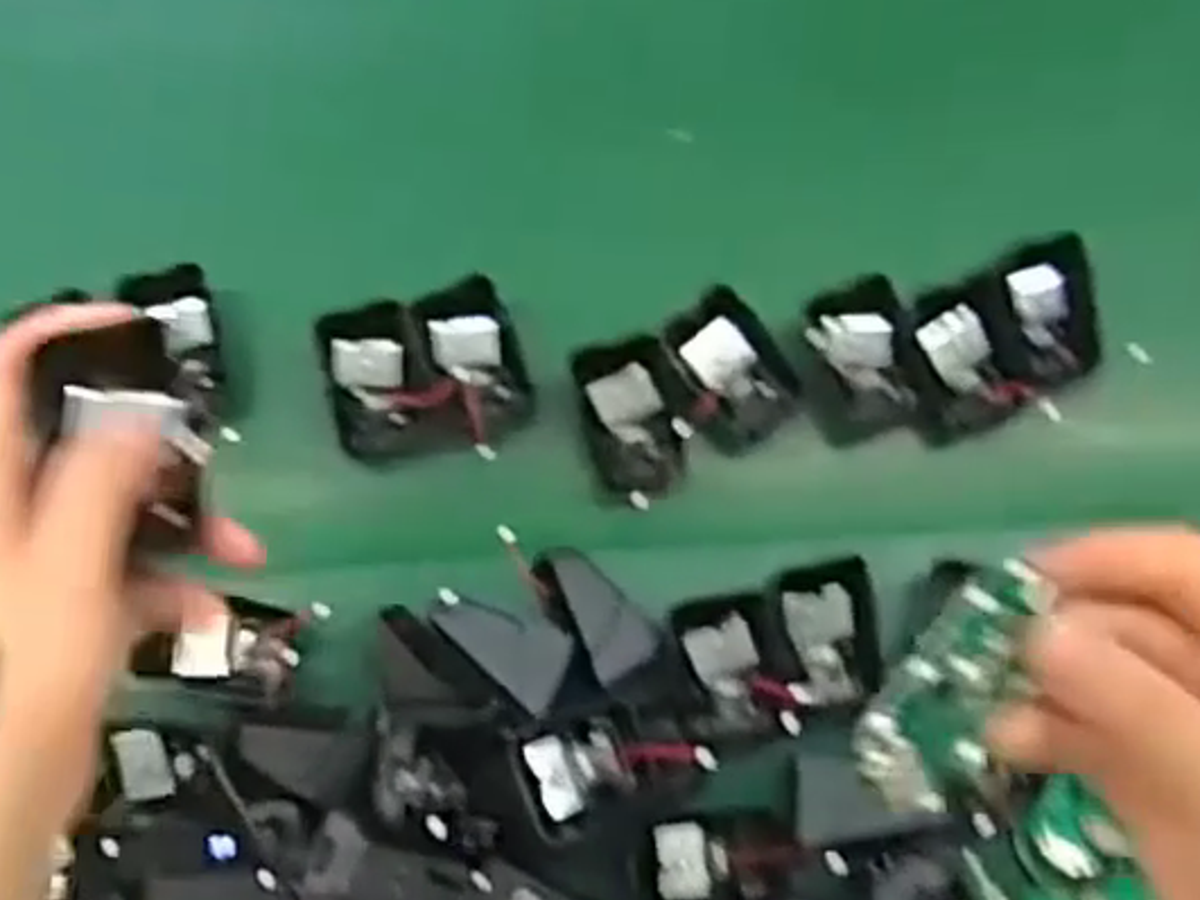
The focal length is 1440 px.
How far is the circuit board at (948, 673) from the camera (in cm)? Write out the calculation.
Opposite edges: (980, 566), (906, 814)
Real size ≈ 5.8 cm
Size in pixels = sqrt((980 - 906)^2 + (814 - 566)^2) = 259 px
Distance from the camera = focal length * real size / size in pixels = 1440 * 5.8 / 259 = 32.2 cm
